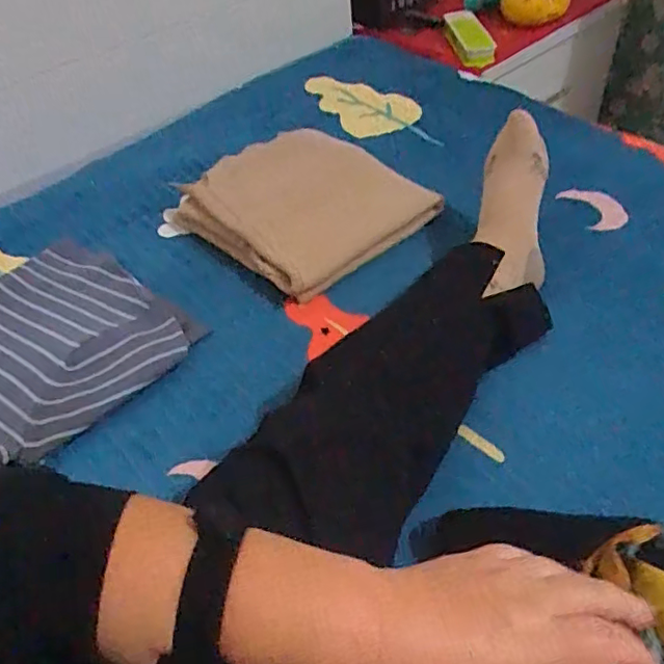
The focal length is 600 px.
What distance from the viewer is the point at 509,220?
0.661 m

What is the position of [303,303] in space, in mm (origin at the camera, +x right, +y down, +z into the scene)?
(-32, -31, 689)

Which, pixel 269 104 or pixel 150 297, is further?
pixel 269 104

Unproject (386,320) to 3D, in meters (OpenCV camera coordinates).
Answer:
(0.052, -0.010, 0.583)

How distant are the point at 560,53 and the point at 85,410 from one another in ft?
3.540

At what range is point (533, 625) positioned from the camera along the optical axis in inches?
11.06

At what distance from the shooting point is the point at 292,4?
1.174 meters

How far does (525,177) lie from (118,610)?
57.6 cm

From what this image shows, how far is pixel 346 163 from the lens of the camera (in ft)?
2.593

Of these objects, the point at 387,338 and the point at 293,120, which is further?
the point at 293,120

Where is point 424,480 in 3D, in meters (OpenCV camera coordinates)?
(0.079, 0.127, 0.511)

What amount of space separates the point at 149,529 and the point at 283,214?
49.6 cm

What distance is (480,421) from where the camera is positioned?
56.2cm

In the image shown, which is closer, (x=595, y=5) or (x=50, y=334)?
(x=50, y=334)

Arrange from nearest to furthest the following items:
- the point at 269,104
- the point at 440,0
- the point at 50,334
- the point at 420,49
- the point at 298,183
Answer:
the point at 50,334
the point at 298,183
the point at 269,104
the point at 420,49
the point at 440,0

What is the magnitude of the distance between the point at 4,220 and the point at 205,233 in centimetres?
30.4

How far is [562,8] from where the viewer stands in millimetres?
1141

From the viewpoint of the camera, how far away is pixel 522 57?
1.129 meters

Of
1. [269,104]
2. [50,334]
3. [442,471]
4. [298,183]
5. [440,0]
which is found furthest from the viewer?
[440,0]

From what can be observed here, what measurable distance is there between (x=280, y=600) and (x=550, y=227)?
60.7 centimetres

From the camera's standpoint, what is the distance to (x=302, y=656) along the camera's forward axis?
0.874ft

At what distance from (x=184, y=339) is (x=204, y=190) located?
0.233 m

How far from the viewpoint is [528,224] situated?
0.662 meters
